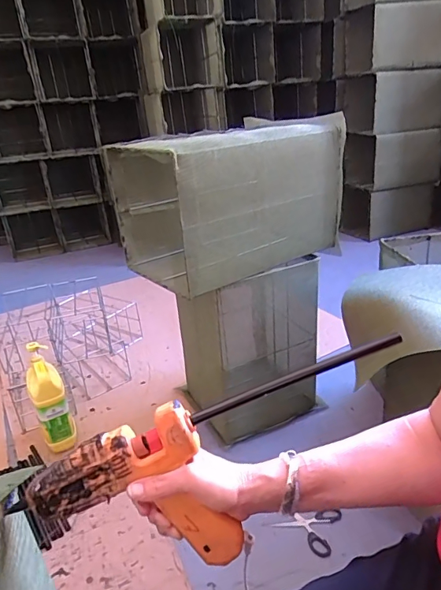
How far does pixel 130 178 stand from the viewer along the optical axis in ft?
3.298

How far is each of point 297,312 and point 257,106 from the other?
5.533 feet

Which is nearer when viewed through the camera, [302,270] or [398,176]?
[302,270]

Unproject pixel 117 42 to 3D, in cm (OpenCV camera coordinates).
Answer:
(-51.0, -125.4, 224.9)

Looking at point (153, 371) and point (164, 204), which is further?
point (153, 371)

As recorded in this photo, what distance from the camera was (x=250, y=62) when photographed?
226.2 cm

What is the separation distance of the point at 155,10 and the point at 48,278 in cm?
139.3

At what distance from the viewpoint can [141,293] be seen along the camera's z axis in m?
1.882

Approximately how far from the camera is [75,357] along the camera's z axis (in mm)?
1391

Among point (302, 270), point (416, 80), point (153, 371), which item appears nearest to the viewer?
point (302, 270)

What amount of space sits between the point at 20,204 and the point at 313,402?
2.028 meters

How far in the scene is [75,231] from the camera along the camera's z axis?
2.663 m

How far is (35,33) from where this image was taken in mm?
2342

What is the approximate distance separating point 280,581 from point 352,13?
7.752 ft

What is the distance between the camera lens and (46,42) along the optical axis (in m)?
2.163

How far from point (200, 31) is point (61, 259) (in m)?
1.328

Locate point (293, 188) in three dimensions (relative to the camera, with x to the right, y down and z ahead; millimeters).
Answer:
(151, -220, 911)

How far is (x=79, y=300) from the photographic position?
60.16 inches

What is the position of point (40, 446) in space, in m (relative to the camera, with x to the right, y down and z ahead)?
(-0.444, 0.376, 1.099)

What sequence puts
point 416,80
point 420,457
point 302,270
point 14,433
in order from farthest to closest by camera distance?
point 416,80 > point 14,433 > point 302,270 > point 420,457

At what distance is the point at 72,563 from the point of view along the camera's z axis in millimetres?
810

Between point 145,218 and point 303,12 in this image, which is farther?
point 303,12

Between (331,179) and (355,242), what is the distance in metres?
1.385
